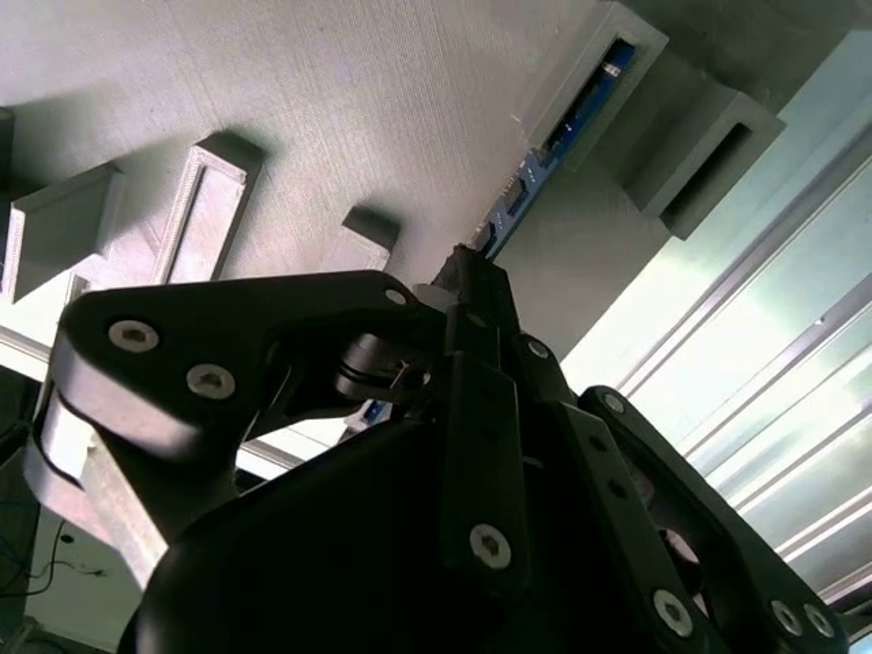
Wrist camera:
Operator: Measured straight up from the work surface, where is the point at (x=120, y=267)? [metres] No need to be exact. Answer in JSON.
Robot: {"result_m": 0.00}
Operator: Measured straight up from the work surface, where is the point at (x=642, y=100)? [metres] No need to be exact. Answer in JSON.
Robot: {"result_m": 0.00}
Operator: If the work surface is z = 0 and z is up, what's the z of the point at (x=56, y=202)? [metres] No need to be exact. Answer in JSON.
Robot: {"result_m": 0.03}
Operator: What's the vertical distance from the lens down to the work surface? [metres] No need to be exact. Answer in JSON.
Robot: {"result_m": 0.16}
